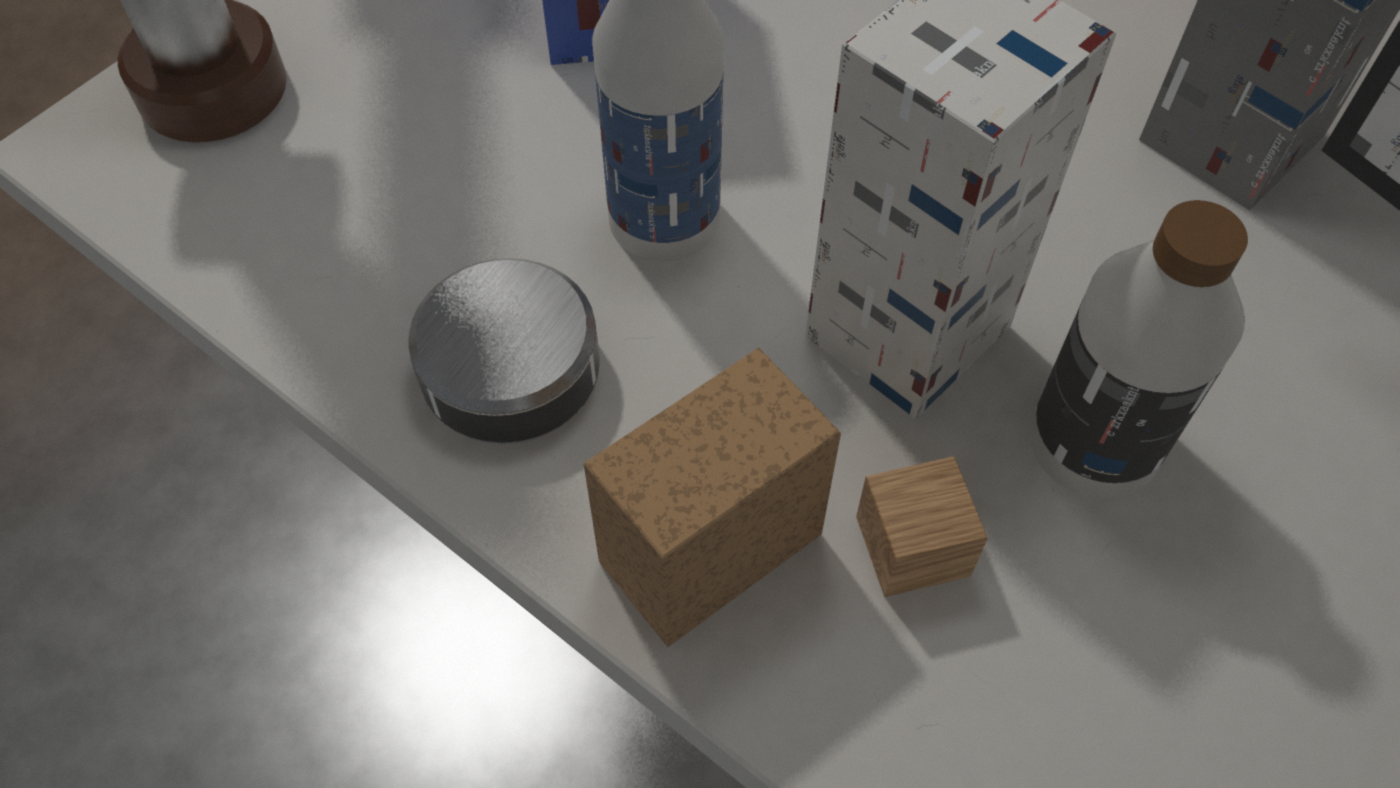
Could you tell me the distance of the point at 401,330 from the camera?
0.627 meters

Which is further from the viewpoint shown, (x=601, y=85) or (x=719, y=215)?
(x=719, y=215)

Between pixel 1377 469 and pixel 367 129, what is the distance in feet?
1.732

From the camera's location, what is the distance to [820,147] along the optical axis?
689 millimetres

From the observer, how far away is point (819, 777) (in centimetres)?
51.5

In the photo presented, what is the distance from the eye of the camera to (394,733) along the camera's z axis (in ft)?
4.536

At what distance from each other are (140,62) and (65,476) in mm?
1024

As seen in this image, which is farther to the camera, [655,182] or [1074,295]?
[1074,295]

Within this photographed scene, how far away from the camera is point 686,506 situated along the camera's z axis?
1.563ft

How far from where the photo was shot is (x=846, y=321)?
588 millimetres

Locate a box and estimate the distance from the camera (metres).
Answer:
[712, 494], 0.479 metres

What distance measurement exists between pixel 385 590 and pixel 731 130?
3.059 ft

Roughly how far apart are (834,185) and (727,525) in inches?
5.78

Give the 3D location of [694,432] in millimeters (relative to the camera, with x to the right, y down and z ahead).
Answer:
(-2, 15, 493)

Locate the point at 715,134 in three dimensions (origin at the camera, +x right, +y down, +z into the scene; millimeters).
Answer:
(7, -119, 593)

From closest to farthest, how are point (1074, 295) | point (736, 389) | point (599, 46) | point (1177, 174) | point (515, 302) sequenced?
1. point (736, 389)
2. point (599, 46)
3. point (515, 302)
4. point (1074, 295)
5. point (1177, 174)

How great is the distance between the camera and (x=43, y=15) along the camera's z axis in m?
1.954

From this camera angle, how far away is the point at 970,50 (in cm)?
46.3
